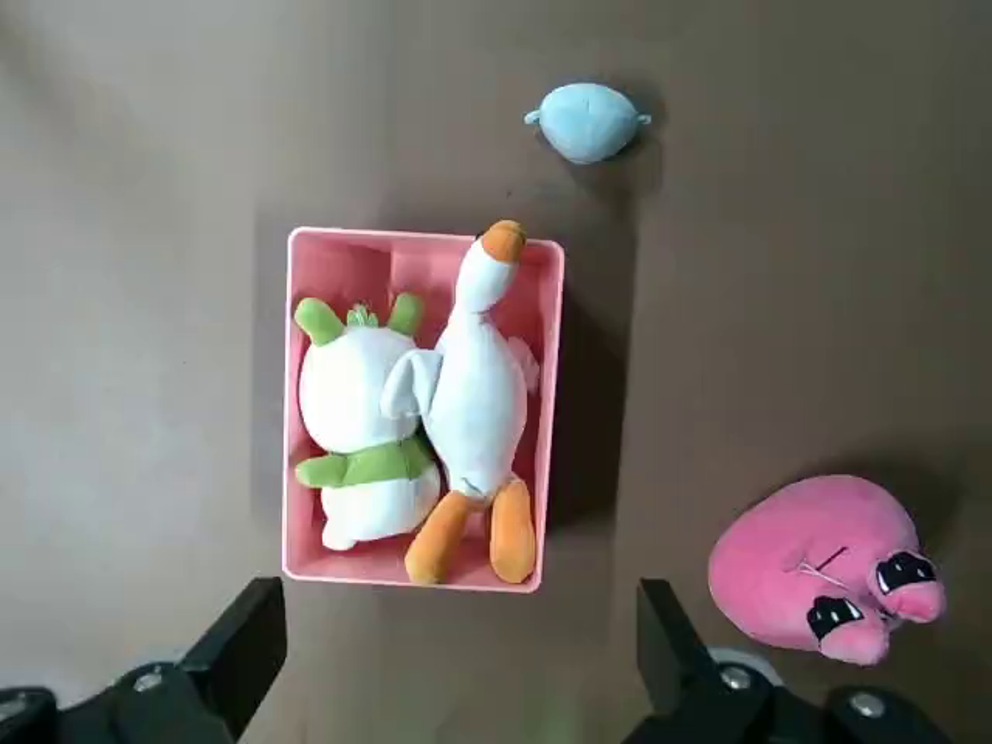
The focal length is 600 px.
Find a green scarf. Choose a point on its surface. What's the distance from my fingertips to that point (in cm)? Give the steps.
Where the fingertips would meet: pixel (465, 584), depth ≈ 15.6 cm
Green scarf: pixel (405, 458), depth ≈ 55.0 cm
Ahead = object depth − fingertip depth = 55.0 − 15.6 = 39.4 cm
Right of the fingertips ≈ -7.6 cm
Down from the fingertips ≈ 2.2 cm
Distance = √(ahead² + right² + down²) = √(39.4² + (-7.6)² + 2.2²) = 40.2 cm
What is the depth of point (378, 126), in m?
0.603
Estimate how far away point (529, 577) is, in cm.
56.2
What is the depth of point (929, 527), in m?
0.642
